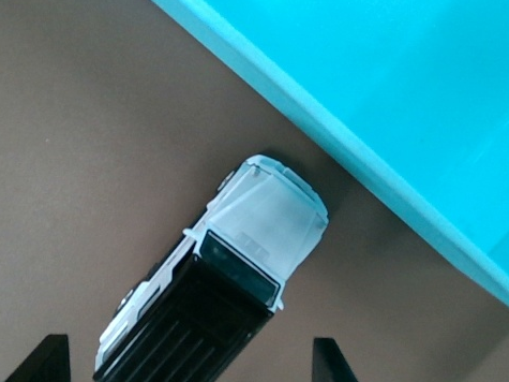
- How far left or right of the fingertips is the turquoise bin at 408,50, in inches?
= right 4.1
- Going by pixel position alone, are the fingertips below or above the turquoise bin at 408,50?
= below
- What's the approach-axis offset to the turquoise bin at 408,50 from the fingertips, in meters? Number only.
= 0.053
